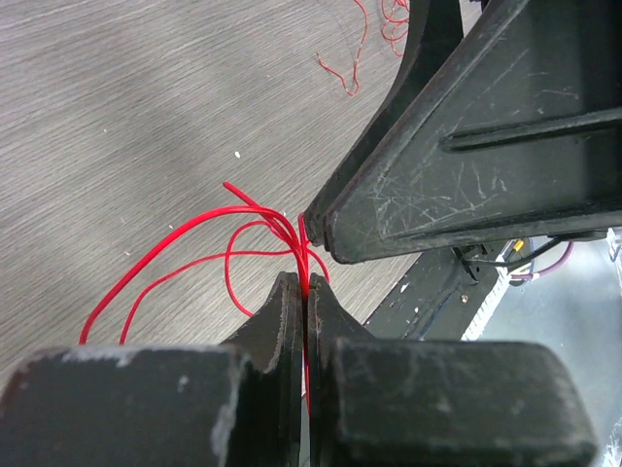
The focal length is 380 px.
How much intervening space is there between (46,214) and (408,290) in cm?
31.6

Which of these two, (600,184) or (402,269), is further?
(402,269)

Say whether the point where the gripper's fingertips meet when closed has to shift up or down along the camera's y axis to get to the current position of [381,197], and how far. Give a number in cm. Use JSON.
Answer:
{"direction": "up", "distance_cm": 2.7}

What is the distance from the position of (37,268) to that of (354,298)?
0.24 meters

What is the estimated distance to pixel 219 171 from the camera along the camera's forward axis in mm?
298

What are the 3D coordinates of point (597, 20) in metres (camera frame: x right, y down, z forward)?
(0.063, -0.047, 0.083)

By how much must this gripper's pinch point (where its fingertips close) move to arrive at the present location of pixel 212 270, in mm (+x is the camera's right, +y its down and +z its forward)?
(-71, 8, 136)

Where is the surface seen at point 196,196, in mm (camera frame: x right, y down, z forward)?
(-86, -30, 286)

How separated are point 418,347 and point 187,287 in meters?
0.26

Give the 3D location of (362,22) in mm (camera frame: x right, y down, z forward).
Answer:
(54, -229, 408)

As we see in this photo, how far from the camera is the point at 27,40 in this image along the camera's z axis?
0.787 ft

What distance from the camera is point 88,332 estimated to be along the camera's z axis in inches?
9.32

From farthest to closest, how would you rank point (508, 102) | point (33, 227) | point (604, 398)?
point (604, 398) > point (33, 227) > point (508, 102)

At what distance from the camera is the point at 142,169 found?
0.27m

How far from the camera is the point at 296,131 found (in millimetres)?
343

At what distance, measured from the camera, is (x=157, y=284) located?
26.3cm

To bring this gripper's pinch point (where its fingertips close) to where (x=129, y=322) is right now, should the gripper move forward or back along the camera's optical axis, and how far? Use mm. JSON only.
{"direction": "forward", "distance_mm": 101}

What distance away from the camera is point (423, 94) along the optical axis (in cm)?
8.5

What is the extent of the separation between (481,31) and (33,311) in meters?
0.26

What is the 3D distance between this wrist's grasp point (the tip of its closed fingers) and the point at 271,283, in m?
0.17

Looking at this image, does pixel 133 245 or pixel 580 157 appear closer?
pixel 580 157

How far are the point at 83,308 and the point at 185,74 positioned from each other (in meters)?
0.18

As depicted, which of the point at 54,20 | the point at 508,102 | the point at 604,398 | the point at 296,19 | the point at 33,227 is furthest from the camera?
the point at 604,398

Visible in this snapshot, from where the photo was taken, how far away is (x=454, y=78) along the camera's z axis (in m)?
0.08

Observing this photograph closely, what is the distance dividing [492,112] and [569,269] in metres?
0.62

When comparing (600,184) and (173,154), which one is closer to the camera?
(600,184)

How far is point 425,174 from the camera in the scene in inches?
3.41
